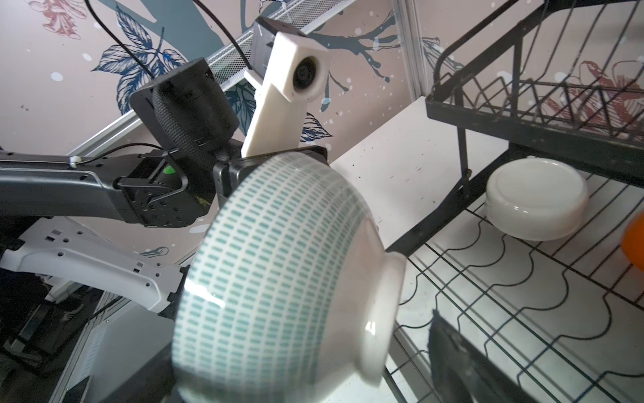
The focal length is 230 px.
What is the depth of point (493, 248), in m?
0.326
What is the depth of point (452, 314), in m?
0.300
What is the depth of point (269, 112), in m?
0.159
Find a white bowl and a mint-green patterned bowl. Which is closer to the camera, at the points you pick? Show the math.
White bowl: pixel (537, 190), depth ≈ 29.7 cm
Mint-green patterned bowl: pixel (251, 353), depth ≈ 6.5 cm
Depths: 6.5 < 29.7
Closer to the camera: mint-green patterned bowl
